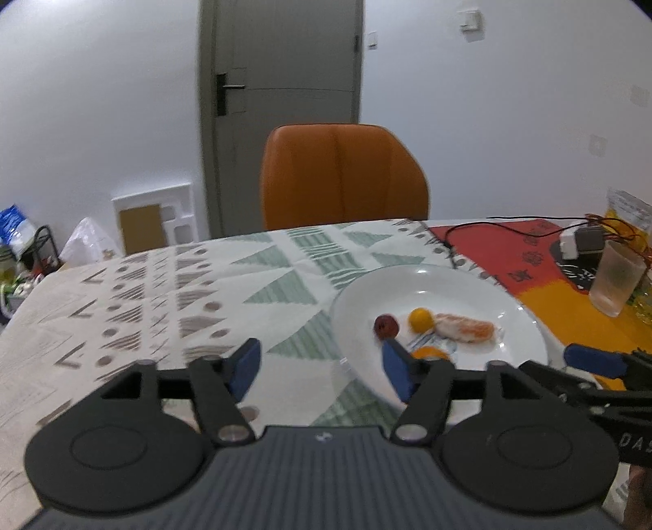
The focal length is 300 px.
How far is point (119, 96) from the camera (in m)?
1.067
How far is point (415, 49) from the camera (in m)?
1.013
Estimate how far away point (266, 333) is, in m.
0.283
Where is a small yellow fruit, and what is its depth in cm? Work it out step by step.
Position in the image: (419, 319)
Edge pixels: (416, 308), (425, 332)
Size in the image = √((425 − 416)² + (332 − 308)²) = 26 px
Physical size ≈ 2.5 cm
Depth = focal length × physical size / size in the image = 300 × 2.5 / 26 = 28.8 cm
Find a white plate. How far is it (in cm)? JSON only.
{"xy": [397, 289], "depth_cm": 31.6}
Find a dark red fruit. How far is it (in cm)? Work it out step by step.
Position in the image: (386, 326)
Edge pixels: (373, 329), (398, 324)
Size in the image = √((398 − 373)² + (329 − 324)²) = 25 px
Physical size ≈ 2.3 cm
Depth = focal length × physical size / size in the image = 300 × 2.3 / 25 = 27.6 cm
